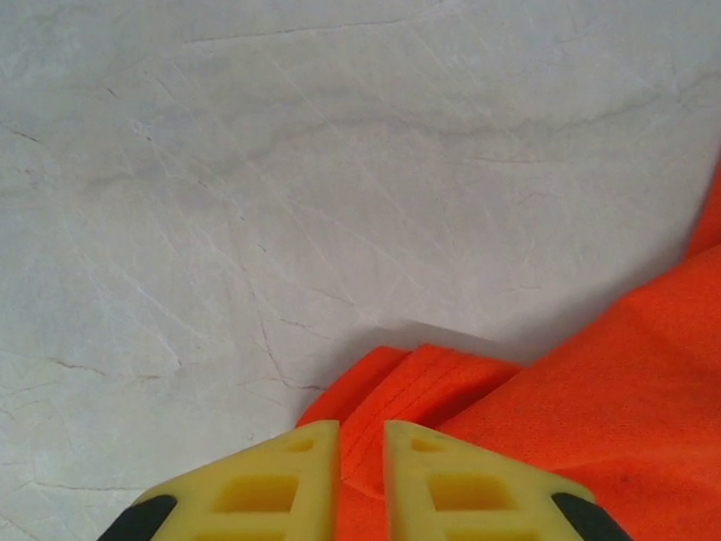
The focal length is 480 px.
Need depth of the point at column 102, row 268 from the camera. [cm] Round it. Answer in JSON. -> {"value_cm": 21}
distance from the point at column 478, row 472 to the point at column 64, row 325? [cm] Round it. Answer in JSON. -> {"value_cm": 20}
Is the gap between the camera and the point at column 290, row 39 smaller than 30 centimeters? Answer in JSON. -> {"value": true}
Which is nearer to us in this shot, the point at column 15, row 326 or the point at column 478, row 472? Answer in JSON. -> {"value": "point at column 478, row 472"}
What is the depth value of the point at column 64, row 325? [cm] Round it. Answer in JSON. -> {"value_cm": 21}
